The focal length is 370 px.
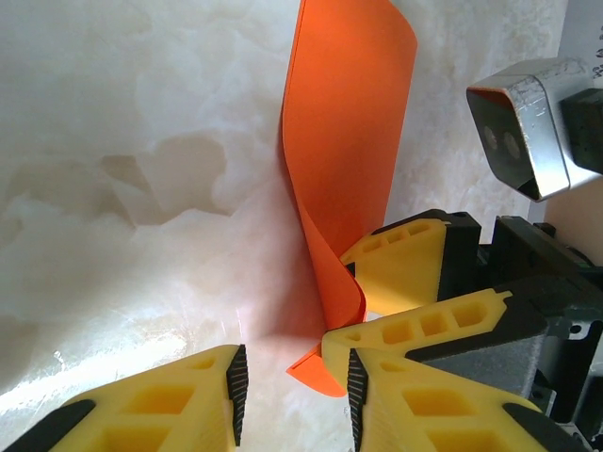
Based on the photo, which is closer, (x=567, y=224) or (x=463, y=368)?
(x=463, y=368)

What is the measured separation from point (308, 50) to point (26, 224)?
0.374ft

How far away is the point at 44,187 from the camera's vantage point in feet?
0.287

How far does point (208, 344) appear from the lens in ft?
0.438

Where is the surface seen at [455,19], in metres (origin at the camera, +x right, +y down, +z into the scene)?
(0.106, -0.139, 0.243)

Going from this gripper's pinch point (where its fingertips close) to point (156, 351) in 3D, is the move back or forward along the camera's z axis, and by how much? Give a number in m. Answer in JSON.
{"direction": "forward", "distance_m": 0.024}

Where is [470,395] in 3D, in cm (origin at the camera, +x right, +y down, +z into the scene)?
(3.2, 3.0, 6.7)

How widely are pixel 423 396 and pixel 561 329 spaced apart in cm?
6.0

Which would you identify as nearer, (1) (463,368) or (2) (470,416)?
(2) (470,416)

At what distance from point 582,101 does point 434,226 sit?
8.0 cm

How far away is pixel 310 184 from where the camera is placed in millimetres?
159

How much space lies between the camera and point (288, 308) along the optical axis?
0.165 metres

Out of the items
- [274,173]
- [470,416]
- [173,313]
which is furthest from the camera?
[274,173]

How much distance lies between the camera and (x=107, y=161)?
0.319ft

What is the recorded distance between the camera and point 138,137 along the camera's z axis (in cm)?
10.2

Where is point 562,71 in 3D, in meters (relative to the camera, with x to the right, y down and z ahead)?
(0.076, -0.045, 0.104)

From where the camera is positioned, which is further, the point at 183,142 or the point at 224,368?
the point at 183,142

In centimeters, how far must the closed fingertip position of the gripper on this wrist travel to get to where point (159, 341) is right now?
5.1

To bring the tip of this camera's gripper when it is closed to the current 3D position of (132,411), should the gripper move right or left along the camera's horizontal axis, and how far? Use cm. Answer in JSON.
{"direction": "left", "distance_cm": 3.0}

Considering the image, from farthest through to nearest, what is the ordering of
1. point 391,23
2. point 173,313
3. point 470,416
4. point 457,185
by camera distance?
1. point 457,185
2. point 391,23
3. point 173,313
4. point 470,416

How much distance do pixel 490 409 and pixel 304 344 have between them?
4.80 inches

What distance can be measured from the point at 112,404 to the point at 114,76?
78 mm

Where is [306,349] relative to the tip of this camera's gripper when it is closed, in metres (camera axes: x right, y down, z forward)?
(0.005, 0.024, 0.086)

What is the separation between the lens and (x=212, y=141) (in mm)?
120

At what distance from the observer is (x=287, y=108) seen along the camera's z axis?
14.3cm

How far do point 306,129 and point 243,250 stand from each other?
0.056 m

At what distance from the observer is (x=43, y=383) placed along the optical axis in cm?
9.4
